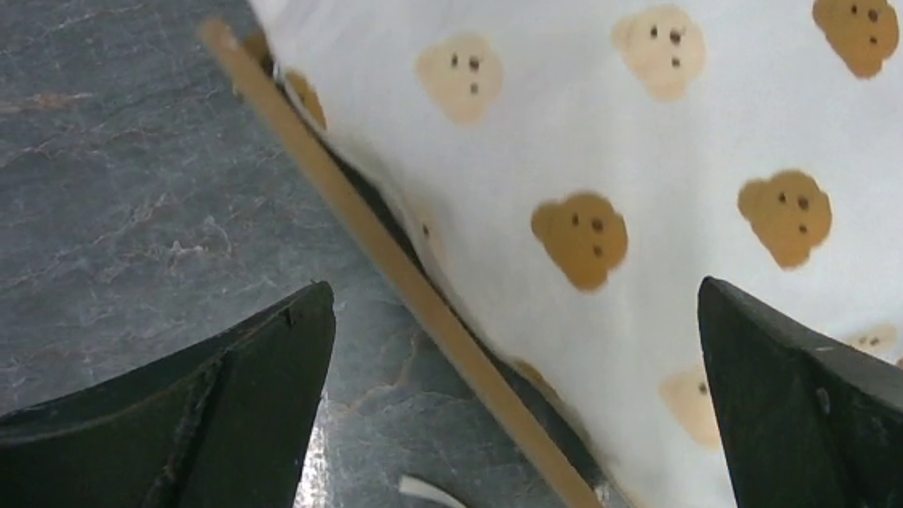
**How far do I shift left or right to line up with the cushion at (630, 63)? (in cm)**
right 4.7 cm

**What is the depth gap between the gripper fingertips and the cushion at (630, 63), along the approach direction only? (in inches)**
5.1 in

